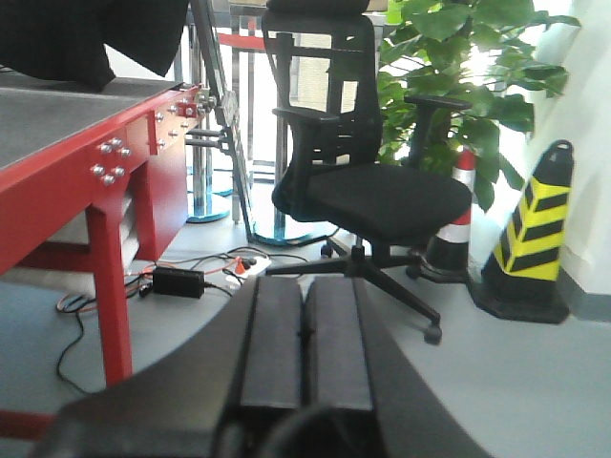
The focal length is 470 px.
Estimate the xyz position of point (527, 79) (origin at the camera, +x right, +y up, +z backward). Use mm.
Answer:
(907, 490, -1836)

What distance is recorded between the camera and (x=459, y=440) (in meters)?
0.067

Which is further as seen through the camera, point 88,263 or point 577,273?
point 577,273

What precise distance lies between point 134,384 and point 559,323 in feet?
6.093

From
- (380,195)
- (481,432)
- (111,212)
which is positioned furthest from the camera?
(380,195)

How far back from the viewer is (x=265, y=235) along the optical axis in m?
2.096

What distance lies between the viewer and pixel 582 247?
1660 millimetres

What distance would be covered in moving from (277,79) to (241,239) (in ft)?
2.739

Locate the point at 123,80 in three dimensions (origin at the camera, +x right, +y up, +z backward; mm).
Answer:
(-412, 307, -1156)

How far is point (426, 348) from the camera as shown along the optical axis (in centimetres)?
148.6

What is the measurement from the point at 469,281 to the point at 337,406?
1.903 meters

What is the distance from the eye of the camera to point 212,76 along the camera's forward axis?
126.9cm

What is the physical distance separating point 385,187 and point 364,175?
14.0 centimetres

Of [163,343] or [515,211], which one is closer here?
[163,343]

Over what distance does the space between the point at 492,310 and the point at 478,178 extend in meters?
0.522

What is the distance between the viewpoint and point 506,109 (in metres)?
1.760

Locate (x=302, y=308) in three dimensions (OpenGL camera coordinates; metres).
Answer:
(0.002, -0.022, -0.100)

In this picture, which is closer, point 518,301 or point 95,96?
point 95,96

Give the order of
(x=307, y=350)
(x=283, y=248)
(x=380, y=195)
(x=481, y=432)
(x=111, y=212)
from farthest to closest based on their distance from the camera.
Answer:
(x=283, y=248) > (x=380, y=195) > (x=481, y=432) > (x=111, y=212) > (x=307, y=350)

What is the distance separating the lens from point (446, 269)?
1888 mm

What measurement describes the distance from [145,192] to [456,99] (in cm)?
107.8

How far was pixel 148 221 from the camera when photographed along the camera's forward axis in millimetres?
1024

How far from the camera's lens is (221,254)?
199.0 centimetres
